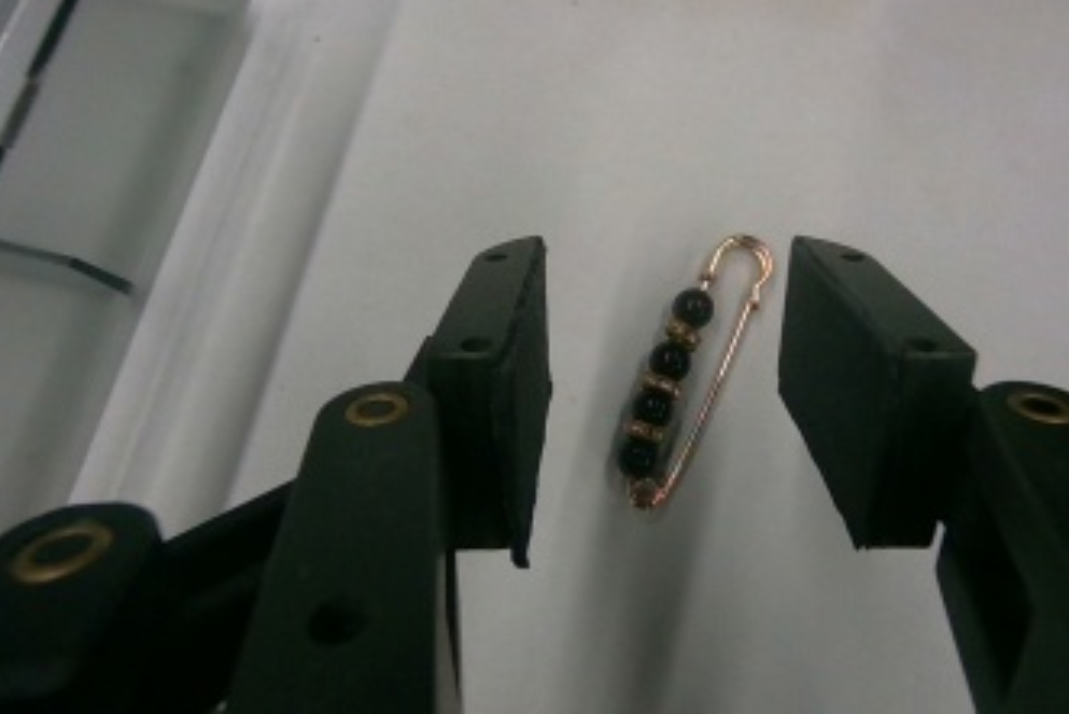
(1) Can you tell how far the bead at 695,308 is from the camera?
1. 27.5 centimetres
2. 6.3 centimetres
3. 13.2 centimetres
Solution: 3.
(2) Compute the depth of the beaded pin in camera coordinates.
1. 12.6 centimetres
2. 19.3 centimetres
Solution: 1.
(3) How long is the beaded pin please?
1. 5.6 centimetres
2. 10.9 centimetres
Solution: 1.
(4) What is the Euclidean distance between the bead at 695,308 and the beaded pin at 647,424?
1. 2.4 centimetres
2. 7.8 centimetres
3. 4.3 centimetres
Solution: 1.
